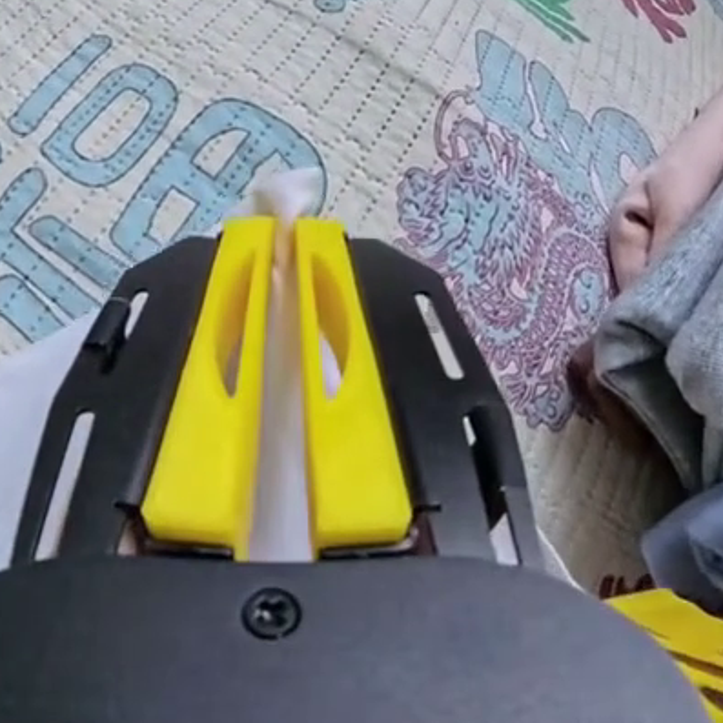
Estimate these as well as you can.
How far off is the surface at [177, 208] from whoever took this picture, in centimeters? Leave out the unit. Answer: 24.7
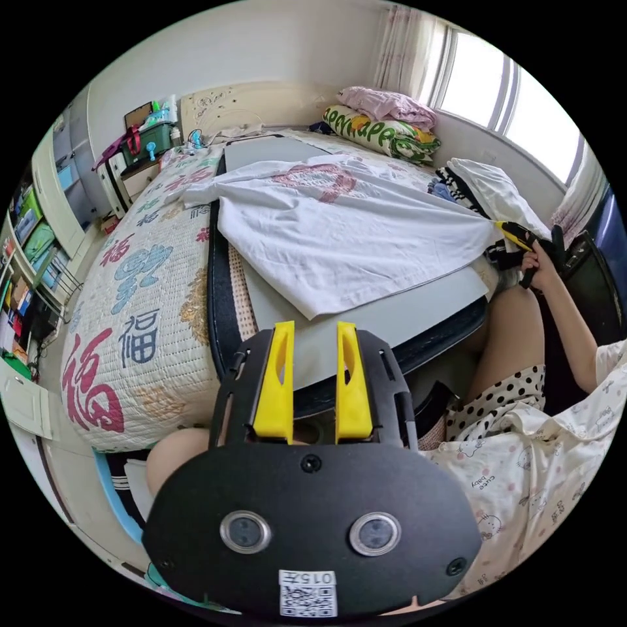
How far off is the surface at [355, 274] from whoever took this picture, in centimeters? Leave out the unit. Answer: 33.8
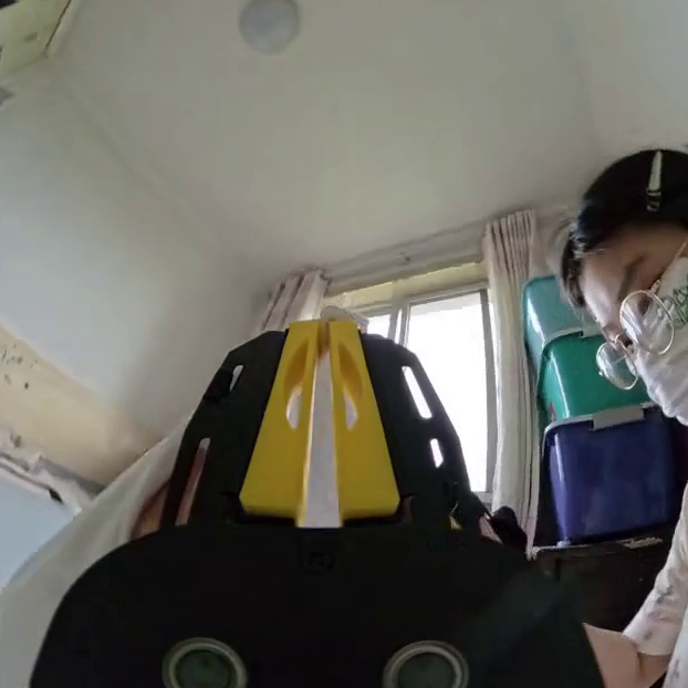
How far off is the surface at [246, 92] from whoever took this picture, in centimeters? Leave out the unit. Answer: 186.9
